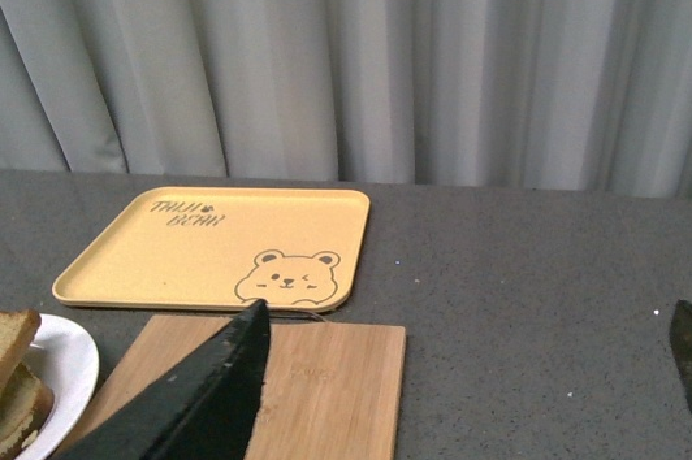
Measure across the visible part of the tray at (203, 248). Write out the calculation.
Actual size ≈ 30.5 cm
Opposite edges: (88, 246), (359, 251)
Apparent size = √((359 - 88)² + (251 - 246)²) = 271 px
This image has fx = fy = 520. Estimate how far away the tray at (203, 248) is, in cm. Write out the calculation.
Distance from the camera = focal length · actual size / apparent size = 520 · 30.5 / 271 = 58.5 cm
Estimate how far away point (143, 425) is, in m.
0.07
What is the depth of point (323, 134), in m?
0.70
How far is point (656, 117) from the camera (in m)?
0.67
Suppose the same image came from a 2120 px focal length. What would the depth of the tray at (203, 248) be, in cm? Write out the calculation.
Distance from the camera = focal length · actual size / apparent size = 2120 · 30.5 / 271 = 238.6 cm
